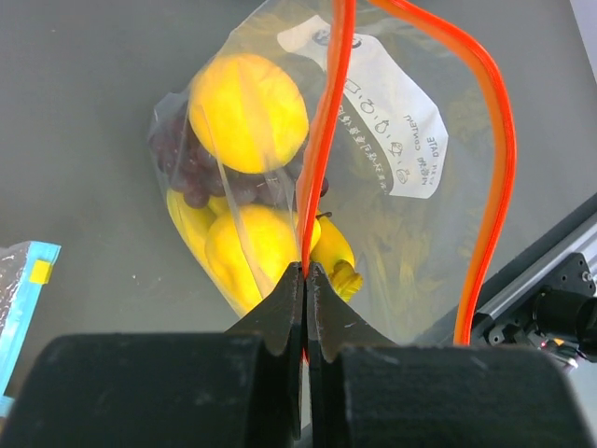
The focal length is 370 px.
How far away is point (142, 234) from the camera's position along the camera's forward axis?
322mm

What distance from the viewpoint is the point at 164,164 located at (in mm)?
320

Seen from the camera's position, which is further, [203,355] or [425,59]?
[425,59]

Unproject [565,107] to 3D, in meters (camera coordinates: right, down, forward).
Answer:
(0.364, -0.162, 0.499)

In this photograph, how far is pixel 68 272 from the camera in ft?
0.994

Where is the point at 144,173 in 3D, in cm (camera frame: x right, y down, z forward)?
(-14.1, -4.5, 32.1)

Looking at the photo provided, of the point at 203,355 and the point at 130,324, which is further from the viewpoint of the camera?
the point at 130,324

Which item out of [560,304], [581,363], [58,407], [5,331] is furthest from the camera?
[581,363]

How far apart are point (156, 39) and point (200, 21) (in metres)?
0.044

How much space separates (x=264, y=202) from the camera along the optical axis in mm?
250

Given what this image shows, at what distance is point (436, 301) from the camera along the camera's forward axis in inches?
17.05

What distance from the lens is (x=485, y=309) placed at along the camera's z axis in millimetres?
466

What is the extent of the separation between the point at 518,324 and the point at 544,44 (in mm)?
373

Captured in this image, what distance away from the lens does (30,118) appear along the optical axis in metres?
0.291

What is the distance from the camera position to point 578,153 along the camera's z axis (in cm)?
51.2

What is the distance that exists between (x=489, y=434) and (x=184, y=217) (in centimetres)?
29.7

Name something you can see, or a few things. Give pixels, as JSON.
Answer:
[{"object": "lemon", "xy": [247, 112]}]

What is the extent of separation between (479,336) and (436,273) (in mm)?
104
